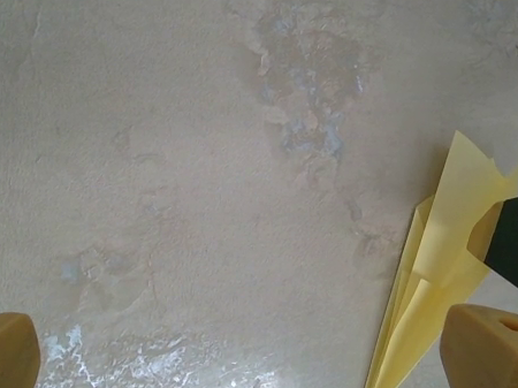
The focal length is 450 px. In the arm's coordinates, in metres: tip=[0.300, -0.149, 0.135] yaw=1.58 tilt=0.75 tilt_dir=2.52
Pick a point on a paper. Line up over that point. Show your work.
Paper: at (439, 273)
Going straight down, the gripper lands at: (103, 270)
Error right in the picture ~ 0.218 m
Error up in the picture ~ -0.012 m
Picture right, in the arm's axes = (cos(yaw), sin(yaw)) = (cos(1.58), sin(1.58)) = (-0.009, 1.000)
Picture up, in the arm's axes = (-sin(yaw), cos(yaw)) = (-1.000, -0.009)
Move = error right * picture right + error up * picture up = 0.218 * (-0.009, 1.000) + (-0.012) * (-1.000, -0.009) = (0.010, 0.218) m
Target = tip + move = (0.300, -0.149) + (0.010, 0.218) = (0.310, 0.069) m
Distance to move = sqrt(0.010**2 + 0.218**2) = 0.218 m
Lined up before moving (within 0.02 m)? 0.218 >= 0.02, so no
